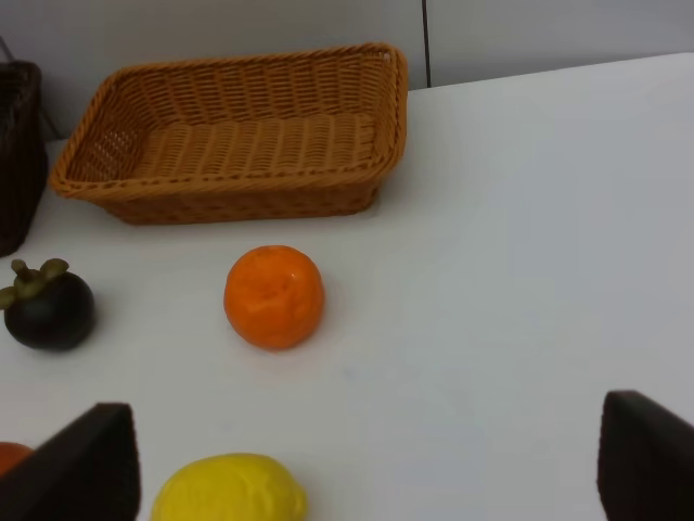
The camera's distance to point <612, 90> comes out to 634 millimetres.
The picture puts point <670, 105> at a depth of 609 millimetres.
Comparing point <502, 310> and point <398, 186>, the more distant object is point <398, 186>.
